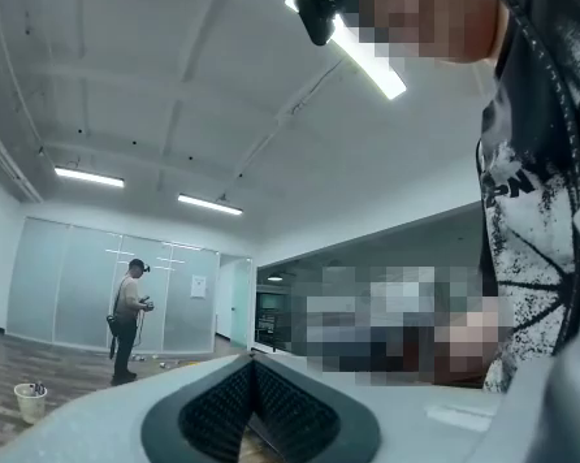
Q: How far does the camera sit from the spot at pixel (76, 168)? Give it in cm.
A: 269.3cm from the camera.
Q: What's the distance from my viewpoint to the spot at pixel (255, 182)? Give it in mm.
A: The spot at pixel (255, 182) sits about 4450mm away.
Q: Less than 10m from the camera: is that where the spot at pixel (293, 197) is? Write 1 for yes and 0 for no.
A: 1
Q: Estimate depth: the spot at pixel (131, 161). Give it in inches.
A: I'd say 118.7in.
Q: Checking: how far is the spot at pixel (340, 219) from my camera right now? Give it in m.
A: Approximately 3.777m.
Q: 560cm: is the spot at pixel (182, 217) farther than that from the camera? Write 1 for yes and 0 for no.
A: 0
